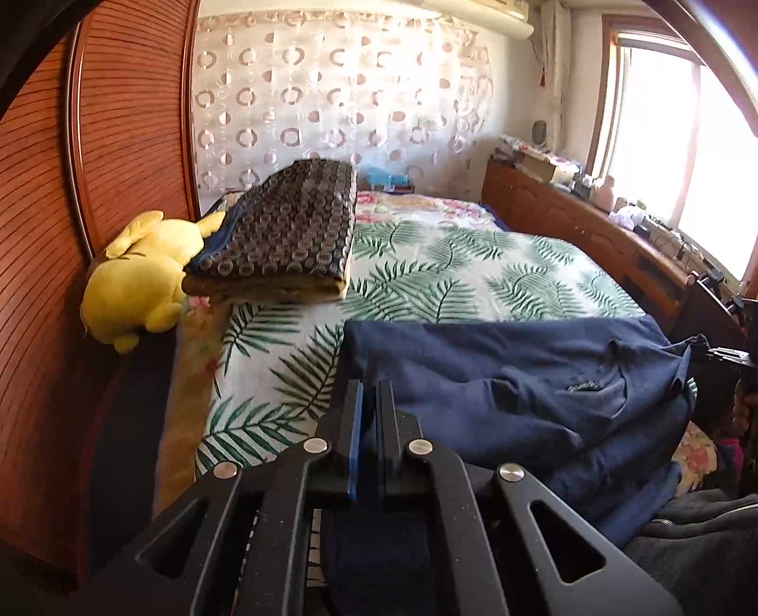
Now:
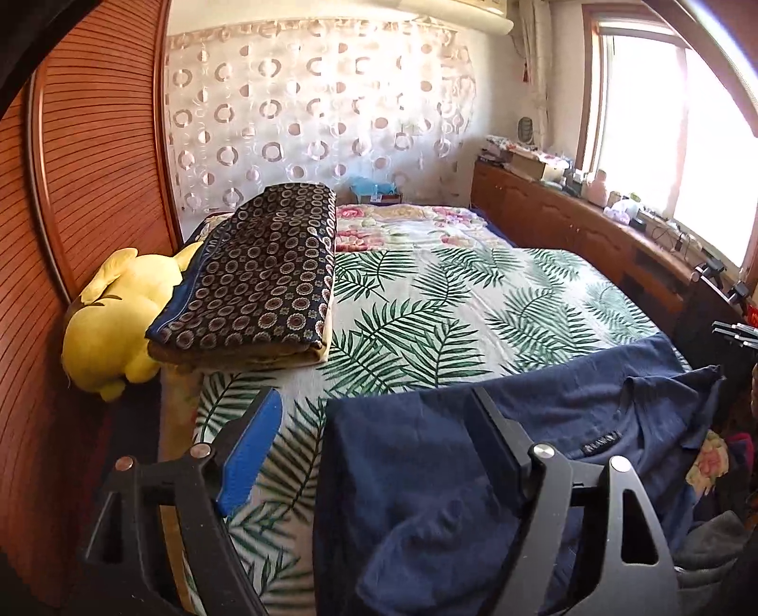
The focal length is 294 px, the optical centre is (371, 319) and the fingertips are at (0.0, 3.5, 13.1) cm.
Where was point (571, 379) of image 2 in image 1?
[560, 333]
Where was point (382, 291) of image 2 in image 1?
[394, 253]
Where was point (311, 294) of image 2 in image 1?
[336, 240]
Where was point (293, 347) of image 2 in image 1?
[319, 280]
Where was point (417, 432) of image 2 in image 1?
[421, 351]
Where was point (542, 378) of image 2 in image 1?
[533, 328]
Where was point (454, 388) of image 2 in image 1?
[452, 325]
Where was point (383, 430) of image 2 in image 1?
[392, 349]
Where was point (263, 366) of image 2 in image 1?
[289, 298]
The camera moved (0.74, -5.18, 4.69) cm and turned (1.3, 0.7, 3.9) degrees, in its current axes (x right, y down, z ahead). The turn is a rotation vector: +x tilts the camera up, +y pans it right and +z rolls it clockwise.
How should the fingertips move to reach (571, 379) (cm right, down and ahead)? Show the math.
Match in image 1: (560, 333)
Lens distortion: too large to triangulate
Estimated depth ≈ 23.6 cm
Right of the camera ≈ 19.7 cm
Down from the camera ≈ 5.9 cm
From the fingertips = (right, down, depth) − fingertips = (19.7, 5.9, 23.6) − (0.0, 3.5, 13.1) = (19.7, 2.4, 10.5) cm
If I closed now, would that point be between the fingertips? no
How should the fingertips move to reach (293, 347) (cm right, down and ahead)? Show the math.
Match in image 1: (319, 280)
Lens distortion: small
Corrected for the turn = (319, 280) rotated by (-1.3, -0.7, -3.9) degrees = (313, 290)
Shift in y = 290 − 347 = -57 px
Pixels from centre = 290 − 319 = -29 px
Depth = (focal length × move down − pixels from centre × move ahead) / shift = (294 × (-5.18) − (-29) × 4.69) / (-57) = (-1522.92 − (-136.01)) / (-57) = -1386.91 / (-57) = 24.3 cm
Right of the camera ≈ -6.6 cm
Down from the camera ≈ 2.4 cm
From the fingertips = (right, down, depth) − fingertips = (-6.6, 2.4, 24.3) − (0.0, 3.5, 13.1) = (-6.6, -1.1, 11.2) cm
If I closed now, would that point be between the fingertips? no
